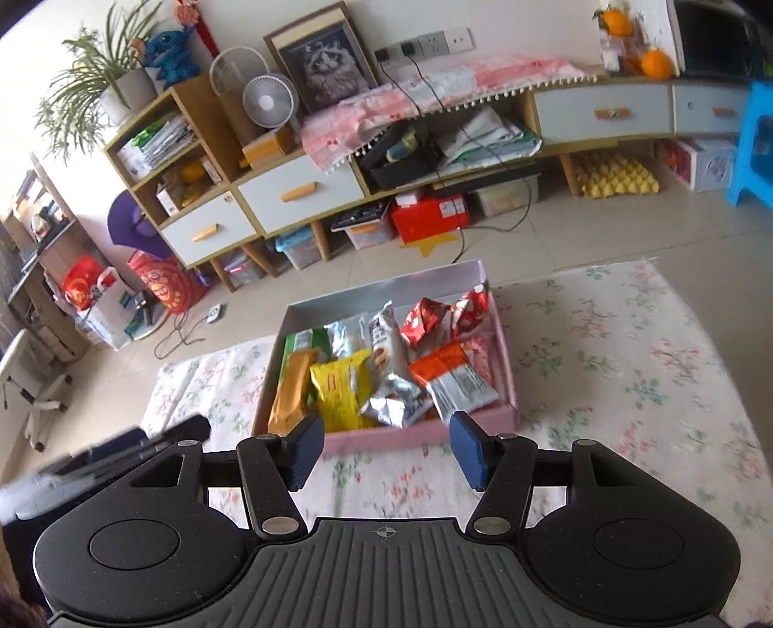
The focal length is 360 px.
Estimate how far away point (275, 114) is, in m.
0.89
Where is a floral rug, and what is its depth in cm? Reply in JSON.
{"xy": [613, 361], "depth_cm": 28.5}
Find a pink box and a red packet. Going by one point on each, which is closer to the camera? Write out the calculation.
Pink box: pixel (447, 282), depth ≈ 39.9 cm
Red packet: pixel (428, 312), depth ≈ 33.7 cm
Comparison: 33.7 < 39.9
Closer: red packet
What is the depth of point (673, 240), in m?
0.70
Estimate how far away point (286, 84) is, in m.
0.81
